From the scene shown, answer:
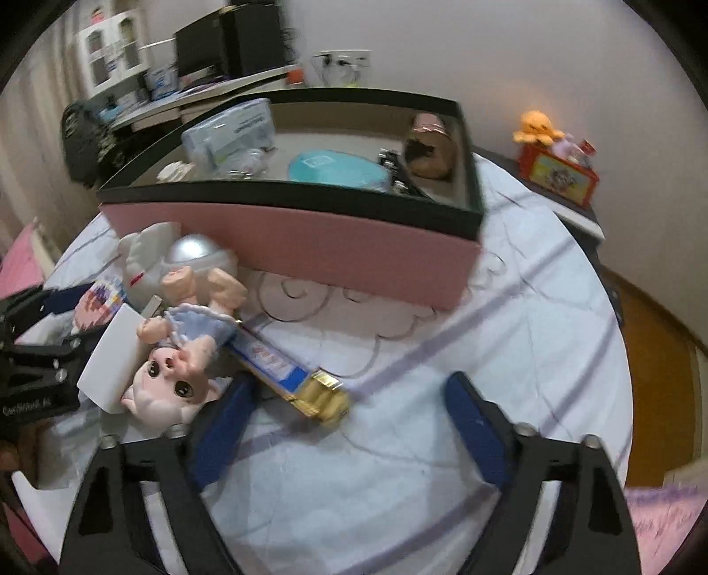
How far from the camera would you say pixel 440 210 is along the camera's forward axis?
94 millimetres

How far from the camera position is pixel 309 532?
7.6 centimetres

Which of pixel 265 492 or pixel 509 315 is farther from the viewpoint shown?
pixel 509 315

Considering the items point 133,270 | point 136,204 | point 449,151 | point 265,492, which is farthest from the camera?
point 449,151

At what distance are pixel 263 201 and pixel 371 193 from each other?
4.9cm

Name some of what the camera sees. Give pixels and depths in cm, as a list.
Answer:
- blue-and-gold bar (290,376): 9.9 cm
- pink doll (177,367): 8.5 cm

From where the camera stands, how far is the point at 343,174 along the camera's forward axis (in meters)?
0.14

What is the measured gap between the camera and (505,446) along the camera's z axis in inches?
2.39

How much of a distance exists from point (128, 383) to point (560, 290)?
24.8cm

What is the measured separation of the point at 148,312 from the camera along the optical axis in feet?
0.36

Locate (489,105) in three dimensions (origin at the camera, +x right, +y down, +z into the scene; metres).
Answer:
(0.594, -0.835, 0.809)

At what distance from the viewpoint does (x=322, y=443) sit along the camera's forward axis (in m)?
0.10

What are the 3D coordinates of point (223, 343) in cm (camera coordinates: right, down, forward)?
(-4.8, 1.5, 9.5)

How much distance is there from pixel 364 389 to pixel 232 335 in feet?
0.19

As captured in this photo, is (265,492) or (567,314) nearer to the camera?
(265,492)

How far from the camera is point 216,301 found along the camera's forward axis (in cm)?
9.6

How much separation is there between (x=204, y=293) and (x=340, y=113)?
274mm

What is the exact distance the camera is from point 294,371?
0.10m
